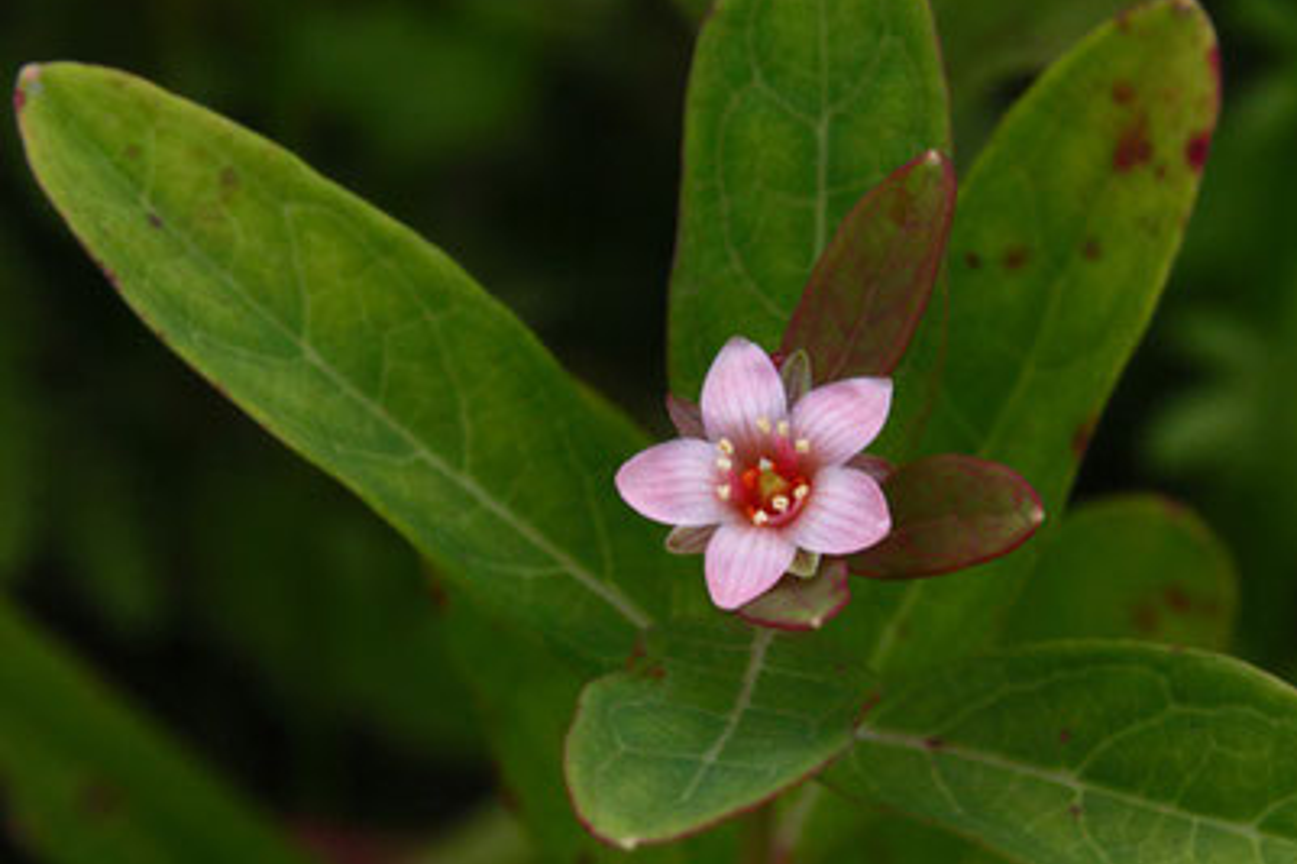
distance the small green leaflet seen at (1195, 797) to the pink flower seen at (764, 474): 1.2 inches.
the pink flower seen at (764, 474) breadth: 0.6 inches.
distance from camera to the pink flower seen at (764, 474): 8.1 inches.
the small green leaflet seen at (1195, 797) observed depth: 8.1 inches.
